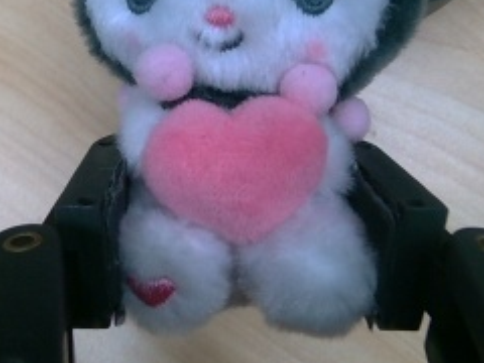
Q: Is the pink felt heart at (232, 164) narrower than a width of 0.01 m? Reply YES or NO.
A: NO
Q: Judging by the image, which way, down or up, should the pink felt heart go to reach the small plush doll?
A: up
